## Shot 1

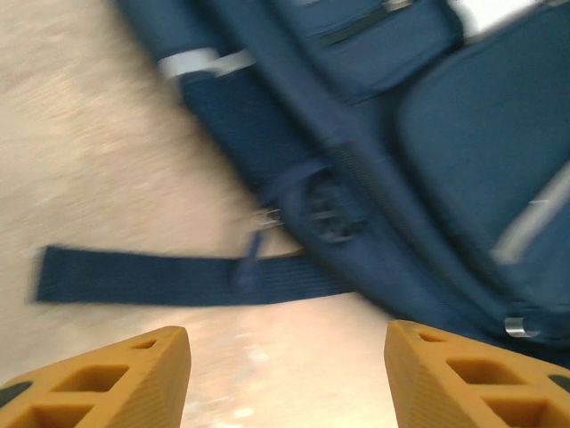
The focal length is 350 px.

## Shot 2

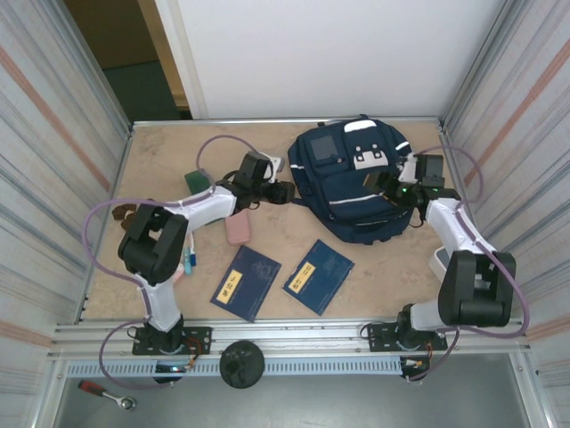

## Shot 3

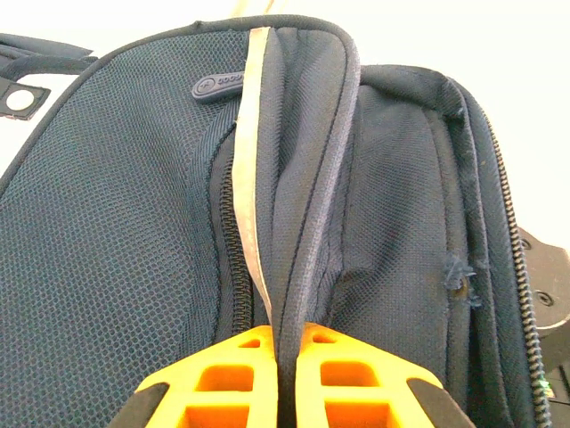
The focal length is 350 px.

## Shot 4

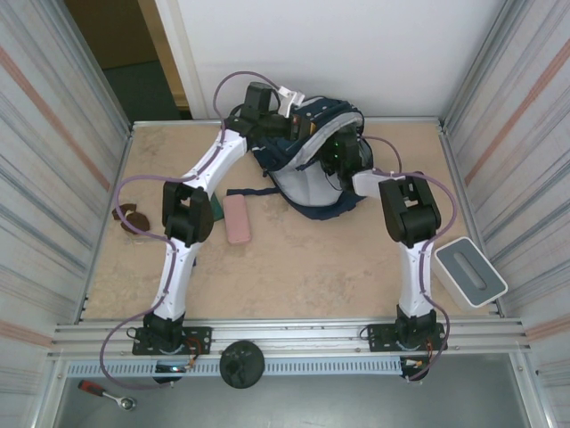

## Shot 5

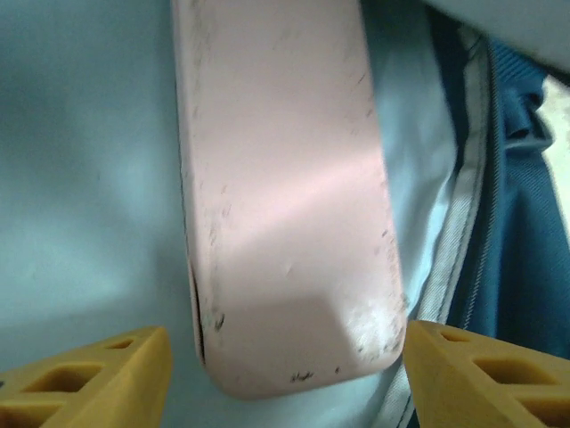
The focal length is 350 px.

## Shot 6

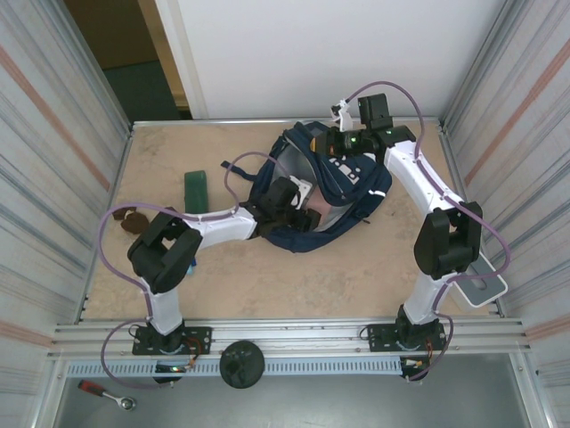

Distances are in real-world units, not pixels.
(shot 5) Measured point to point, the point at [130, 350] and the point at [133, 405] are 1 cm apart.
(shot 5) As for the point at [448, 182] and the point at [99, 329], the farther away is the point at [448, 182].
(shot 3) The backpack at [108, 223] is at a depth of 13 cm.
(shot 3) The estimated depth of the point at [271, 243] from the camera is 9 cm.
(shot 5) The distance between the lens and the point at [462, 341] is 8 cm.
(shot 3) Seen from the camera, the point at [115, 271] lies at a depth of 12 cm.
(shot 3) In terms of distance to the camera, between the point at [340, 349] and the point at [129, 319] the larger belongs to the point at [129, 319].
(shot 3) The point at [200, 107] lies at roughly 14 cm from the camera.
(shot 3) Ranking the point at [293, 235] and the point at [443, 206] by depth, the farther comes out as the point at [443, 206].
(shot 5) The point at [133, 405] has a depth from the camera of 7 cm.
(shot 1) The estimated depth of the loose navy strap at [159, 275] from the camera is 17 cm.
